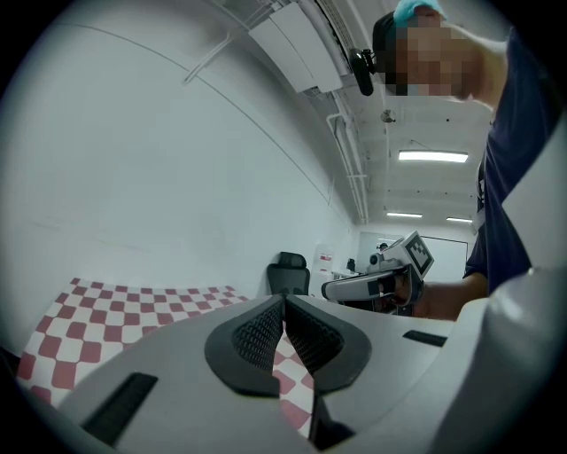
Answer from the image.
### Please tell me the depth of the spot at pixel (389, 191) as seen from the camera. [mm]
3817 millimetres

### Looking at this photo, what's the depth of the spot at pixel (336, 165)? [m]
2.745 metres

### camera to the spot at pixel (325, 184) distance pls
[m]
2.287 metres

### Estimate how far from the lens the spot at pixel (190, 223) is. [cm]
70.9 centimetres

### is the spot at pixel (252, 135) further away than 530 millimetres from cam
Yes

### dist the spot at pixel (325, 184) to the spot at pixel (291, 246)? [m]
1.392 metres

